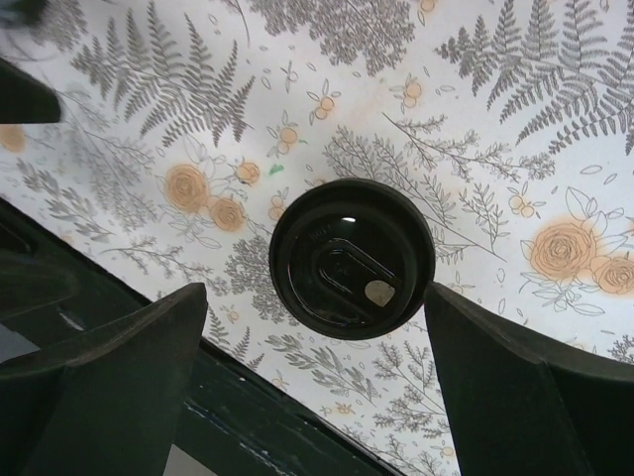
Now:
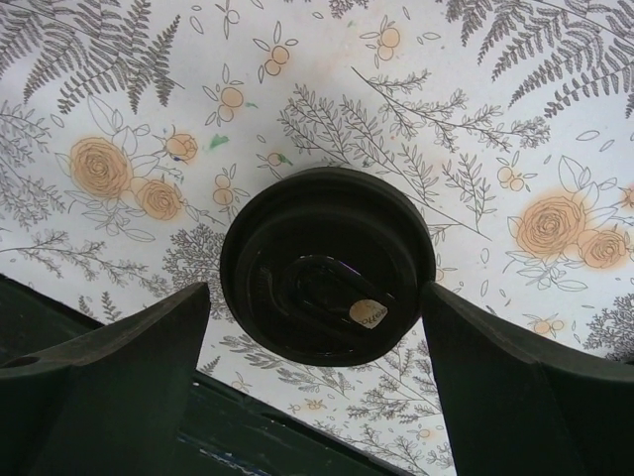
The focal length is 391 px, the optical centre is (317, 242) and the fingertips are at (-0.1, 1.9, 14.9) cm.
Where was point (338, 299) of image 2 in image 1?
[355, 277]
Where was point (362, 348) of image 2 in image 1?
[372, 321]
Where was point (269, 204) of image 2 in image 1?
[306, 205]
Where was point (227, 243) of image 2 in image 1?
[273, 240]
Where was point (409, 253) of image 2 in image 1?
[412, 247]
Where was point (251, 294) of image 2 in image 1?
[290, 269]
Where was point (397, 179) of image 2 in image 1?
[420, 204]
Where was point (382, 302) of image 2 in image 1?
[391, 284]
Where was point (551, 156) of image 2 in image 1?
[557, 187]
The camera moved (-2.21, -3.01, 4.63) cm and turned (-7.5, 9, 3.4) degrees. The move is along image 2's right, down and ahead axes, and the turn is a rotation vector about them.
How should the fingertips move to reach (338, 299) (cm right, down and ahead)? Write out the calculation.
Same point in image 1: (355, 277)
Lens distortion: small
Without the rotation = (355, 277) rotated by (7.5, -9, -3.4) degrees = (294, 225)
Parallax in y = 225 - 299 = -74 px
Pixels from centre = 225 - 242 = -17 px
Depth = (focal length * move down - pixels from centre * move ahead) / parallax = (391 * (-3.01) - (-17) * 4.63) / (-74) = (-1176.91 - (-78.71)) / (-74) = -1098.2 / (-74) = 14.8 cm
Right of the camera = (x - centre x) * depth / focal length = (338 - 317) * 14.8 / 391 = 0.8 cm
Down from the camera = (y - centre y) * depth / focal length = (299 - 242) * 14.8 / 391 = 2.2 cm
Offset = (right, down, depth) - fingertips = (0.8, 2.2, 14.8) - (-0.1, 1.9, 14.9) = (0.9, 0.3, -0.1) cm
Is that point where the fingertips would close? yes
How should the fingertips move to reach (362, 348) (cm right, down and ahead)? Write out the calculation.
Same point in image 1: (372, 321)
Lens distortion: small
Without the rotation = (372, 321) rotated by (7.5, -9, -3.4) degrees = (313, 267)
Parallax in y = 267 - 348 = -81 px
Pixels from centre = 267 - 242 = 25 px
Depth = (focal length * move down - pixels from centre * move ahead) / parallax = (391 * (-3.01) - 25 * 4.63) / (-81) = (-1176.91 - 115.75) / (-81) = -1292.66 / (-81) = 16.0 cm
Right of the camera = (x - centre x) * depth / focal length = (362 - 317) * 16.0 / 391 = 1.8 cm
Down from the camera = (y - centre y) * depth / focal length = (348 - 242) * 16.0 / 391 = 4.3 cm
Offset = (right, down, depth) - fingertips = (1.8, 4.3, 16.0) - (-0.1, 1.9, 14.9) = (1.9, 2.4, 1.1) cm
Is that point where the fingertips would close? no
